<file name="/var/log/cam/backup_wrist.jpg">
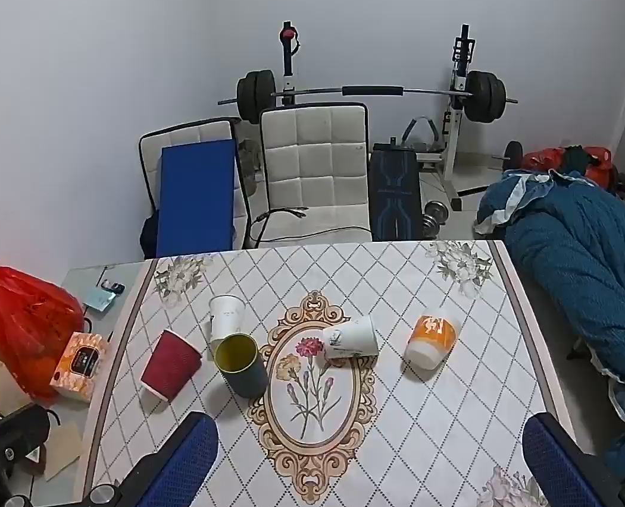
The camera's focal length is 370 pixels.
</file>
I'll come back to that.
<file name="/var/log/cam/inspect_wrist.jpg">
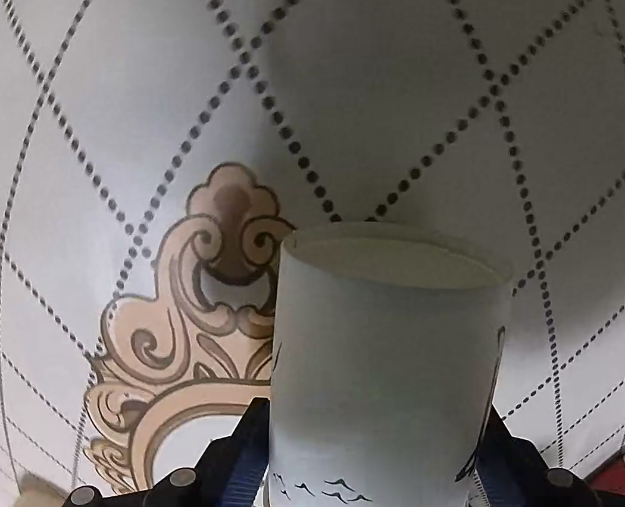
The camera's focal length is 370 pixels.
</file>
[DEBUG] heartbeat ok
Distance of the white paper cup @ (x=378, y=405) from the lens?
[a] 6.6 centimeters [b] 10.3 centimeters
[a]
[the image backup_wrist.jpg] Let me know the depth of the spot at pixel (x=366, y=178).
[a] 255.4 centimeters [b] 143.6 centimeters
[b]
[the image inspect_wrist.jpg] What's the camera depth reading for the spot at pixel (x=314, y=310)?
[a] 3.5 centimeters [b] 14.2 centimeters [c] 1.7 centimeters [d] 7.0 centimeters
[d]
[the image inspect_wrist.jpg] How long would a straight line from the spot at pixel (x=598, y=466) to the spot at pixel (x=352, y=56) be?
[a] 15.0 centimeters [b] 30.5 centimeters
[b]
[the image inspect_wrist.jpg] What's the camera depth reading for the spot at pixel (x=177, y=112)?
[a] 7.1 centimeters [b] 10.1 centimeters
[b]
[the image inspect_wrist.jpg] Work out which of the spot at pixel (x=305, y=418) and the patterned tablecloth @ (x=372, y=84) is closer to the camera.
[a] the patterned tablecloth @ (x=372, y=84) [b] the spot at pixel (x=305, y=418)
[b]
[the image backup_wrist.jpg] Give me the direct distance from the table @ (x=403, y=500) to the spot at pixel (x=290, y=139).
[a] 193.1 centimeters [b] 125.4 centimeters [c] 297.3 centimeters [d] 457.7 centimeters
[b]
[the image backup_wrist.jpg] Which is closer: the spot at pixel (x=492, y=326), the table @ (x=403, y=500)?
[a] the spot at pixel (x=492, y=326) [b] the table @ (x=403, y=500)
[b]
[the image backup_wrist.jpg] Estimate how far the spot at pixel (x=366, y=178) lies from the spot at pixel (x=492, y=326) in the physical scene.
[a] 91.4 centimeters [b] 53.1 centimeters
[a]
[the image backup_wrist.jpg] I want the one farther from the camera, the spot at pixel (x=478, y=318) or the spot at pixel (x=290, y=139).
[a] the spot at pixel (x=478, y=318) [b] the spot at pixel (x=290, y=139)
[b]
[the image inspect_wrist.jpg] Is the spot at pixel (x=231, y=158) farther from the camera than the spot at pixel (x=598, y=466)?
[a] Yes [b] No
[b]
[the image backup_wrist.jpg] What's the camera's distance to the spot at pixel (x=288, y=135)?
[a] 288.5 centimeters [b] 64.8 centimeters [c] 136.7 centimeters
[c]
